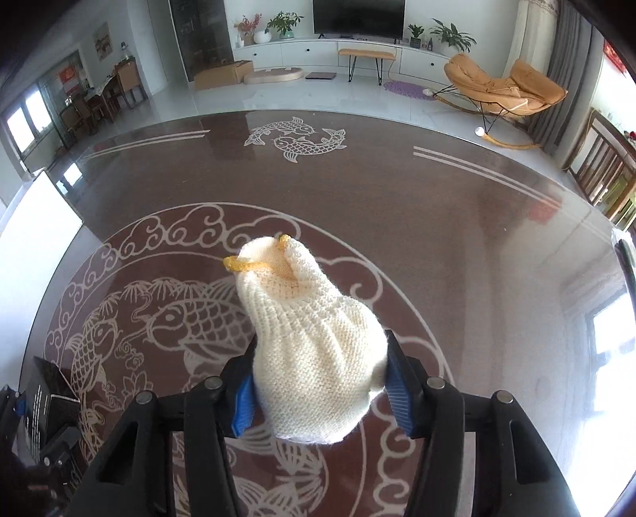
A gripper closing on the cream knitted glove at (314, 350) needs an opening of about 2.0 inches.
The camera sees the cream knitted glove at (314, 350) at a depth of 3.3 inches.
